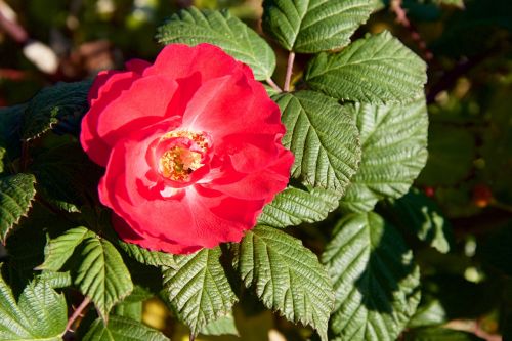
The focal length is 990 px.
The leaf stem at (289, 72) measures 2 millimeters across.
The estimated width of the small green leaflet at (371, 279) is 38 millimeters.
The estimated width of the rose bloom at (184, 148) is 71 millimeters.
